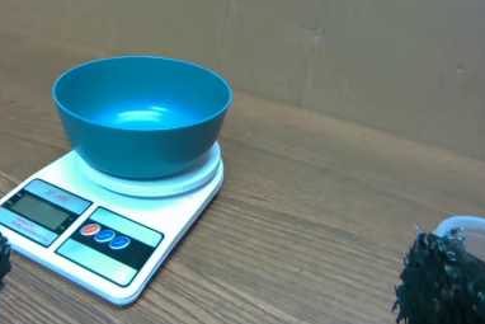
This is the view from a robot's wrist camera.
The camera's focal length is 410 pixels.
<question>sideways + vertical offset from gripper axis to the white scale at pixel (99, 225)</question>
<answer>Go 3.6 in to the left and 6.3 in down.</answer>
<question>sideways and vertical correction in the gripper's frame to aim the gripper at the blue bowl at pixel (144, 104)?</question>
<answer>The alignment correction needed for the blue bowl at pixel (144, 104) in the gripper's own frame is 3.1 in to the left and 5.0 in down.</answer>
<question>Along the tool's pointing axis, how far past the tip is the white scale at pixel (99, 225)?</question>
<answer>7.6 in.</answer>
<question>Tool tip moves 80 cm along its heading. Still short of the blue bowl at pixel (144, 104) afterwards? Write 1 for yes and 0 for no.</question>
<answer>0</answer>
